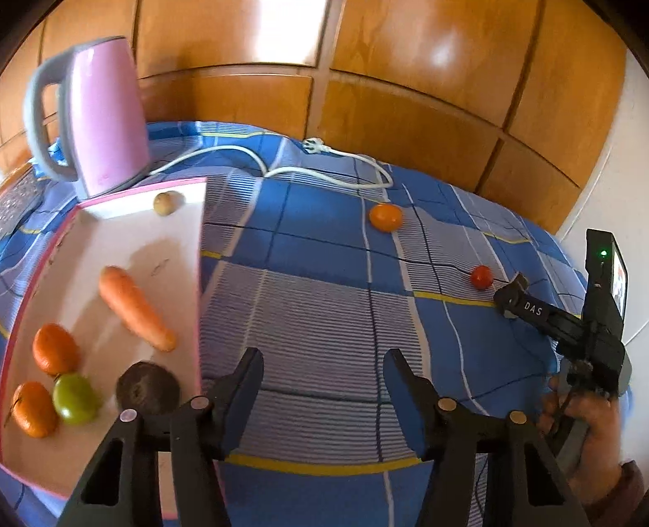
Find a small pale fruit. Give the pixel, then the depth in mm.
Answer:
(164,203), 233 mm

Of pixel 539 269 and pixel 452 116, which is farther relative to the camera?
pixel 452 116

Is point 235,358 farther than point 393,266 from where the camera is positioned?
No

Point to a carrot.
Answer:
(136,307)

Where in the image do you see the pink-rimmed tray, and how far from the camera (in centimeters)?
(117, 228), 21.7 centimeters

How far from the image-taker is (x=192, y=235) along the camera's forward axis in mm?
226

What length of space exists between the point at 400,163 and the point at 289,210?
1.008ft

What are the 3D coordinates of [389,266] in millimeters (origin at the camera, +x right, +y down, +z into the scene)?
(66, 3, 256)

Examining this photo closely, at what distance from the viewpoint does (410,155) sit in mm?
462

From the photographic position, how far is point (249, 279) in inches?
8.16

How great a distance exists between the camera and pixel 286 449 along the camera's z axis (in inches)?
4.61

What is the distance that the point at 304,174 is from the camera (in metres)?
0.325

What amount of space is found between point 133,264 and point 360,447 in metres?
0.238

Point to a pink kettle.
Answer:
(100, 116)

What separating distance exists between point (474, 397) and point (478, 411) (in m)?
0.013

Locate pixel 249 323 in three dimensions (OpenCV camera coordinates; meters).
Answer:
(-0.055, 0.043, 0.176)

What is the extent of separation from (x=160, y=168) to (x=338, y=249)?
0.314 m

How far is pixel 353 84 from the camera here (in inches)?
14.66

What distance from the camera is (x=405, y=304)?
222 millimetres

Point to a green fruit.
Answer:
[73,398]

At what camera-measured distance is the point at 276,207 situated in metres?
0.285

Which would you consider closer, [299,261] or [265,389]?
[265,389]
